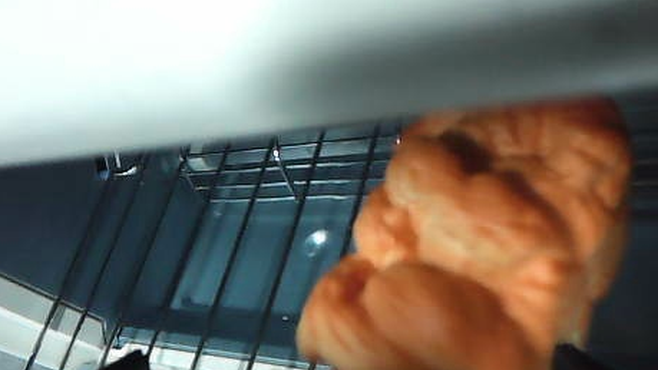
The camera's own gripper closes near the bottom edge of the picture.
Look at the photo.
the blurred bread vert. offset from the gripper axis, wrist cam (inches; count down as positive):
-0.3
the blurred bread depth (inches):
4.7
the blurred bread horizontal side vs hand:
right
